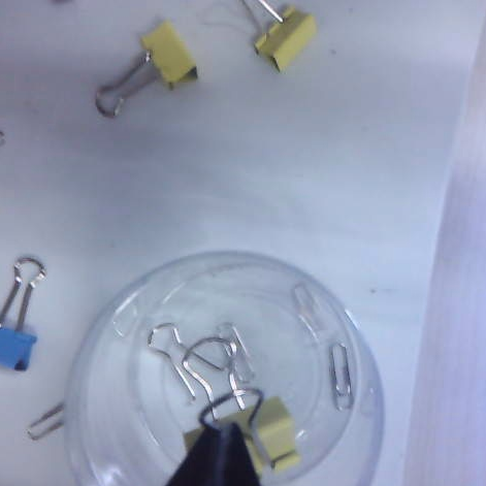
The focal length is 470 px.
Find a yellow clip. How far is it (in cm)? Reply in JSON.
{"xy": [173, 61], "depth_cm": 21.1}
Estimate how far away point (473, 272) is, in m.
0.27
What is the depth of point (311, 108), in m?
0.22
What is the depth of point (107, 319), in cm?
21.2
